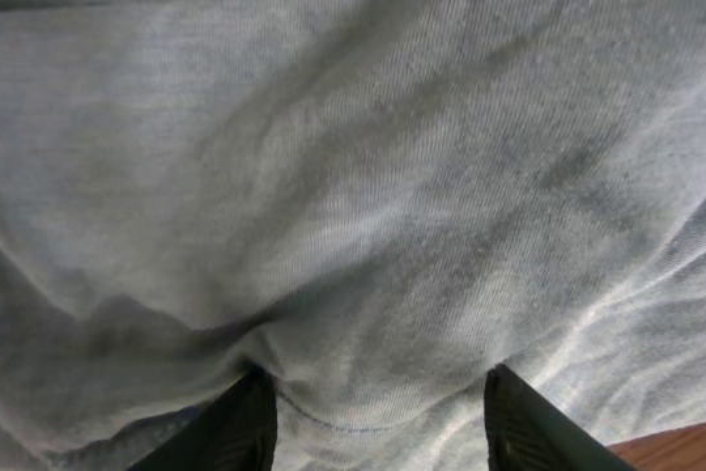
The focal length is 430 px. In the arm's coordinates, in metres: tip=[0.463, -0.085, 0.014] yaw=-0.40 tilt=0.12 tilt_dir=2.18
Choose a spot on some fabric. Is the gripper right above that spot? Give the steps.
Fabric: pixel (369, 195)
Going straight down, the gripper lands at: (378, 386)
Gap right in the image ≈ -0.001 m
Gap up in the image ≈ 0.046 m
Image right, in the arm's axes = (cos(yaw), sin(yaw)) = (cos(-0.40), sin(-0.40)) = (0.921, -0.389)
Image up, in the arm's axes = (-sin(yaw), cos(yaw)) = (0.389, 0.921)
Move = gap right × image right + gap up × image up = -0.001 × (0.921, -0.389) + 0.046 × (0.389, 0.921) = (0.017, 0.043) m
Target = tip + move = (0.463, -0.085) + (0.017, 0.043) = (0.480, -0.042) m
Length of the move = √(0.017² + 0.043²) = 0.046 m
Lined up (within 0.02 m)? 0.046 ≥ 0.02, so no
